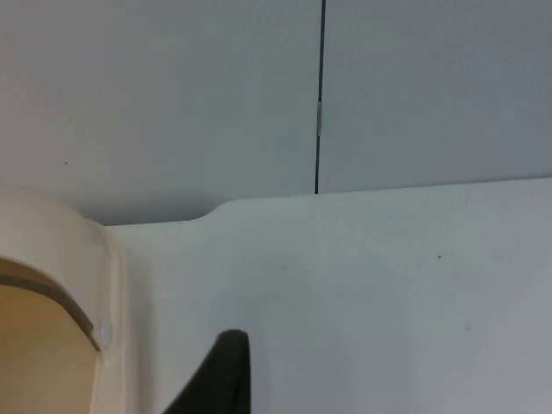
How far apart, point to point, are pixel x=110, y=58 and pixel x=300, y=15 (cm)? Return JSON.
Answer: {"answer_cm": 18.3}
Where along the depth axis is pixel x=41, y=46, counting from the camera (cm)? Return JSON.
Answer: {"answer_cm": 50.0}
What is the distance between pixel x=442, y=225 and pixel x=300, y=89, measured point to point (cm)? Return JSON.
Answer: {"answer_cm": 24.3}
